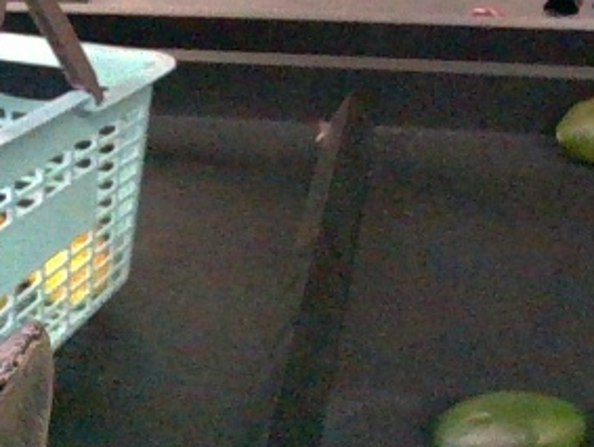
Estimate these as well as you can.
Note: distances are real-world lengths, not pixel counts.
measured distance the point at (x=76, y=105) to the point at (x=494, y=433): 0.333 m
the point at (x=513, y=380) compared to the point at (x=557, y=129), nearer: The point at (x=513, y=380)
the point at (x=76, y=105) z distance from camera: 0.502 m
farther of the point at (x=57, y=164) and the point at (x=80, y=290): The point at (x=80, y=290)
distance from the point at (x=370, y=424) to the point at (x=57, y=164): 0.276 m
